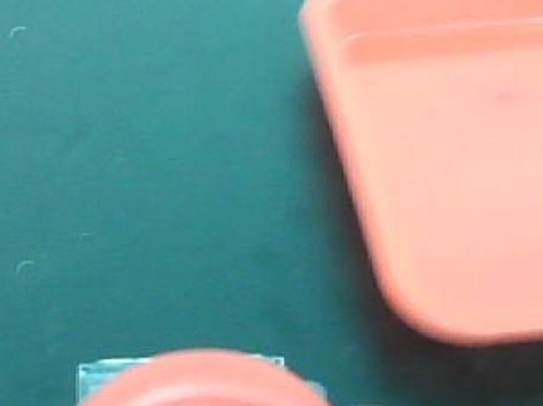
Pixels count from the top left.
From where the picture was taken, the point at (x=137, y=88) is about 52.1 cm away.
Along the camera's viewing axis, the point at (x=193, y=315) is 41.2 cm out.
From the viewpoint of this photo, the point at (x=110, y=142) is 48.8 cm away.
In camera coordinates, the point at (x=40, y=150) has a depth of 48.2 cm.
Relative to the camera, the point at (x=412, y=76) sits at a depth of 53.6 cm.
The vector from the point at (x=137, y=88) to the point at (x=412, y=76) has a length of 16.2 cm.
